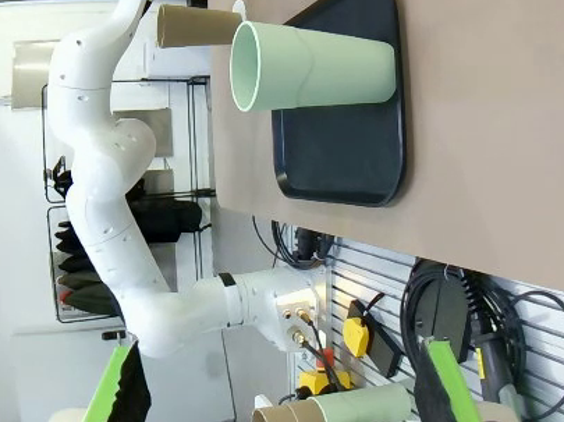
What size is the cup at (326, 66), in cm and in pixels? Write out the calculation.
Physical span ≈ 17.1 cm
Opposite edges: (230, 66), (396, 66)
Apparent span = 396 - 230 = 166 px
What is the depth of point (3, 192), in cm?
372.5
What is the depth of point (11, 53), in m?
3.645
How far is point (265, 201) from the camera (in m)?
0.887
